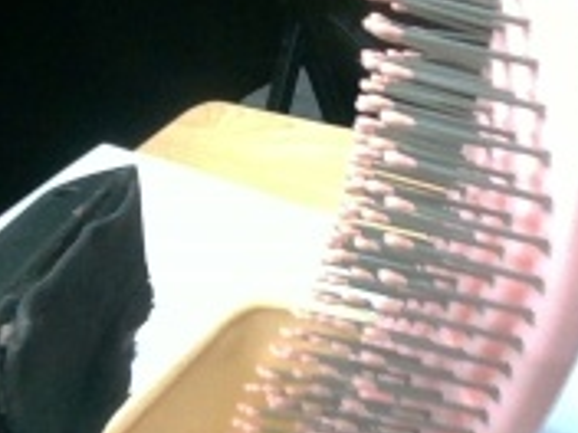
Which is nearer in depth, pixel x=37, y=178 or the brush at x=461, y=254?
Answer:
The brush at x=461, y=254
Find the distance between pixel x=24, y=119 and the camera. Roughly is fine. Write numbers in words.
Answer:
One hundred nineteen centimetres
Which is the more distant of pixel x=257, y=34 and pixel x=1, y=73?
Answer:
Pixel x=257, y=34
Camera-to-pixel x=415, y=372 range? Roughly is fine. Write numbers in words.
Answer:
Ten centimetres
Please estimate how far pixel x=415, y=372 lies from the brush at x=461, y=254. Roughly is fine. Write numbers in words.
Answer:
Two centimetres
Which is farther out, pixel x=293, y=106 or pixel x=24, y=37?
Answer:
Pixel x=293, y=106
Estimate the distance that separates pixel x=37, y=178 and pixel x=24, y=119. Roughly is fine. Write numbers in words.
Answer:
Ten centimetres
